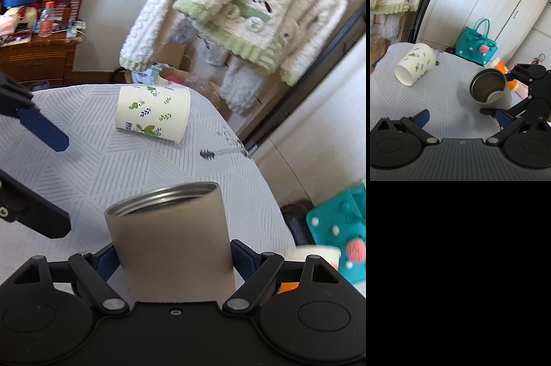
> Find the depth of the wooden dresser at x=35, y=62. Report lengths in inches. Digits only.
25.5
> Which object lies further away from the lens, the hanging towels at x=229, y=42 or the steel tumbler at x=173, y=239?
hanging towels
> How far away does point x=301, y=115 sit from the point where this was shot? Report lengths in inches. Digits only.
26.5
> Depth estimate for point x=90, y=57, please. Report lengths in inches. Digits only.
42.8
